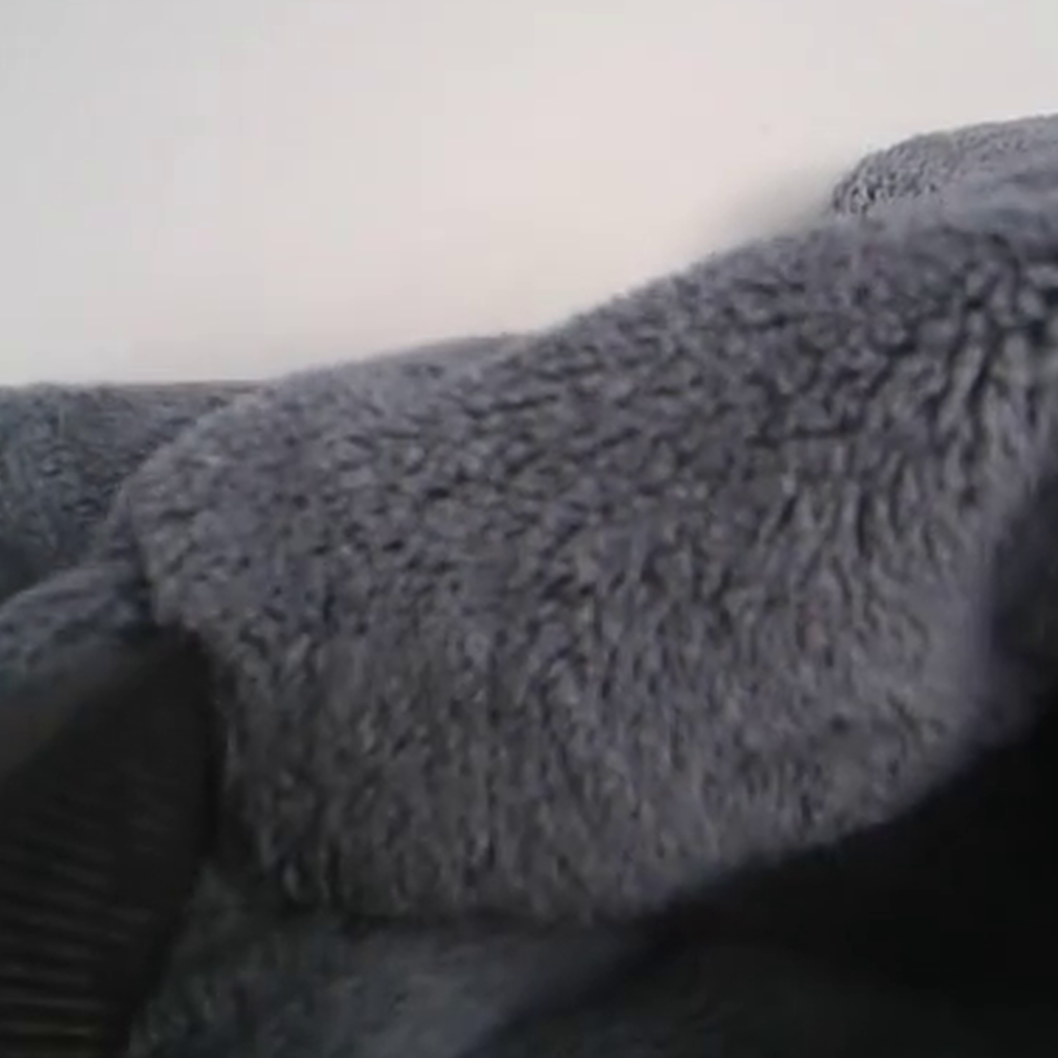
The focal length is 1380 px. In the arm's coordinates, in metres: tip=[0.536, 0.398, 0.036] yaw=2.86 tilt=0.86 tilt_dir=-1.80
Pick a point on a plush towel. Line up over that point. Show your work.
Plush towel: pixel (654, 645)
Spot straight below the gripper: (639, 810)
Error right in the picture ≈ 0.001 m
Error up in the picture ≈ 0.003 m
Picture right, in the arm's axes = (cos(yaw), sin(yaw)) = (cos(2.86), sin(2.86)) = (-0.961, 0.278)
Picture up, in the arm's axes = (-sin(yaw), cos(yaw)) = (-0.278, -0.961)
Move = error right × picture right + error up × picture up = 0.001 × (-0.961, 0.278) + 0.003 × (-0.278, -0.961) = (-0.002, -0.003) m
New position = tip + move = (0.536, 0.398) + (-0.002, -0.003) = (0.534, 0.395) m
Distance to move = √((-0.002)² + (-0.003)²) = 0.004 m
Lined up before the move (within 0.02 m)? 0.004 < 0.02, so yes
